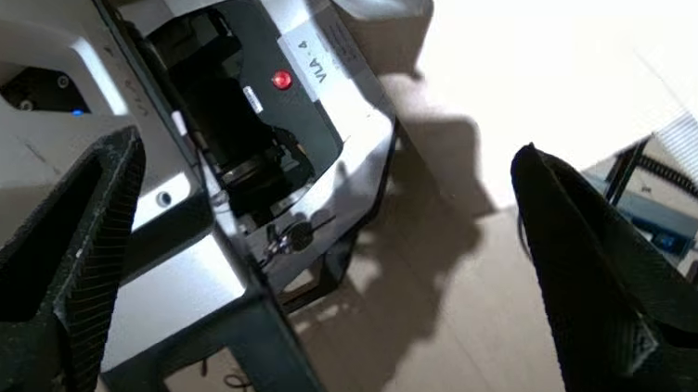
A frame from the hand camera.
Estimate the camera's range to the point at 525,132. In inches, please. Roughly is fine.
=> The camera is 12 inches from the point at 525,132.
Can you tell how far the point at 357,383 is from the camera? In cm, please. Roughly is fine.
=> The camera is 113 centimetres from the point at 357,383.
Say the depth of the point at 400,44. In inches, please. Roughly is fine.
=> It's about 13 inches away.
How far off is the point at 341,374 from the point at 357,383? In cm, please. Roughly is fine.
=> Just about 3 centimetres.
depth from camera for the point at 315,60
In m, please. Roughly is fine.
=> The depth is 0.80 metres.
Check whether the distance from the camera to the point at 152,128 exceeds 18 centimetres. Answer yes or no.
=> yes
